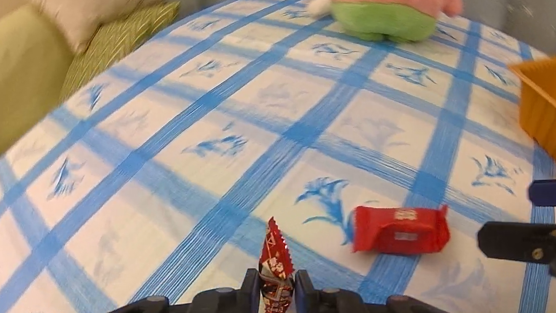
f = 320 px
distance from camera to the red foil candy packet near (382, 230) in cm? Tell me briefly. Answer: 18.6 centimetres.
The red foil candy packet near (382, 230) width in cm? Tell me briefly. Answer: Something like 3.0 centimetres.
